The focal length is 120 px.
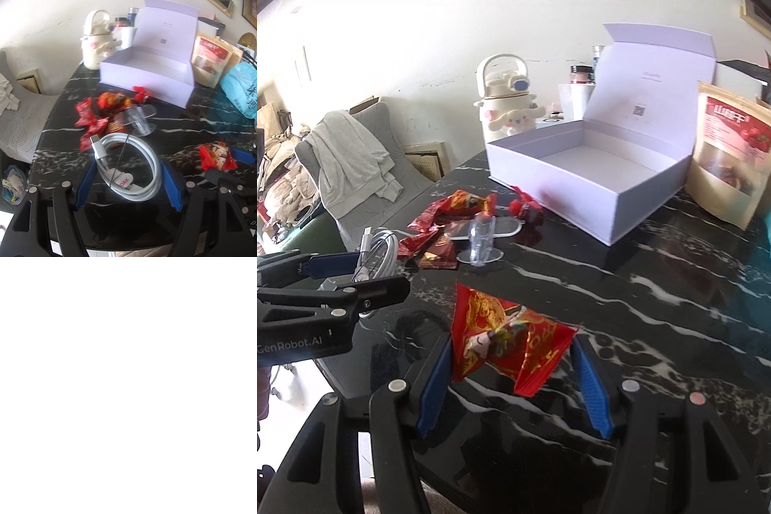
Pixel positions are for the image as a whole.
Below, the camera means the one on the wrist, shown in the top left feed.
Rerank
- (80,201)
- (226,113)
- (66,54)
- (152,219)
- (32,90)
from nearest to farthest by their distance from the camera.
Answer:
(80,201)
(152,219)
(226,113)
(66,54)
(32,90)

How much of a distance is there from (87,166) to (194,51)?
45.0 centimetres

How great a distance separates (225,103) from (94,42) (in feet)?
1.46

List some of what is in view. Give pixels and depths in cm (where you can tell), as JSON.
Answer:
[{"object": "clear plastic stand", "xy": [136, 118]}, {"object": "blue plastic bag", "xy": [247, 89]}, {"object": "coiled white charging cable", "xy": [133, 168]}, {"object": "kraft snack pouch", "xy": [210, 55], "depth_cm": 27.5}, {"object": "cream kettle-shaped bottle", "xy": [95, 45], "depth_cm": 26.3}, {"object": "black marble table", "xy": [202, 122], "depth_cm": 23.5}]

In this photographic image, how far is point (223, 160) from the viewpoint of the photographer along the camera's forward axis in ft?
0.36

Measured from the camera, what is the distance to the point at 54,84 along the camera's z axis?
2.334 feet

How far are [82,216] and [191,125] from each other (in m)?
0.25

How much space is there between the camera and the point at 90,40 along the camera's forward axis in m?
0.26

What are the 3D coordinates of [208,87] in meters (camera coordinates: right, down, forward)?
(0.286, -0.146, 0.350)

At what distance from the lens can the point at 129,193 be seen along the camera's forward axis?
96 millimetres

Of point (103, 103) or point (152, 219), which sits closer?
point (152, 219)

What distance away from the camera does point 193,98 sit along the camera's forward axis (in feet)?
0.95

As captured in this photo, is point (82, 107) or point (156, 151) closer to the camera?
point (156, 151)

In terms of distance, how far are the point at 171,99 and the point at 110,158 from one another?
0.18 meters

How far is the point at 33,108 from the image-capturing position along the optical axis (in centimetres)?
59.3

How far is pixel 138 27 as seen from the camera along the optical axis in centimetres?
35.1

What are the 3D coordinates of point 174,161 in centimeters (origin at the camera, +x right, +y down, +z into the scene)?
(7.3, 5.2, 17.7)

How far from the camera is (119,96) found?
20.9 centimetres
